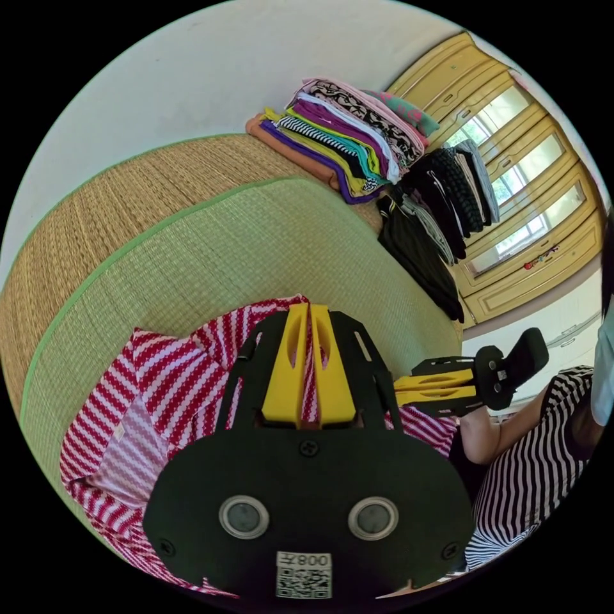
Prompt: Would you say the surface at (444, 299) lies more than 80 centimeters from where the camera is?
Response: no

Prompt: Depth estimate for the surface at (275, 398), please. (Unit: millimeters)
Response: Estimated at 68 millimeters.

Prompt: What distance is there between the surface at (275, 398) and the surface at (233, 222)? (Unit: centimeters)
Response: My estimate is 25.9 centimeters.

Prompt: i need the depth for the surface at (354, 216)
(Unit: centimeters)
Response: The surface at (354, 216) sits about 40.8 centimeters away.

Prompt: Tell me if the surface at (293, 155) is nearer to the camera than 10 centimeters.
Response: no

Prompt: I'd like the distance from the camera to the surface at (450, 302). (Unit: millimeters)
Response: 450 millimeters from the camera.

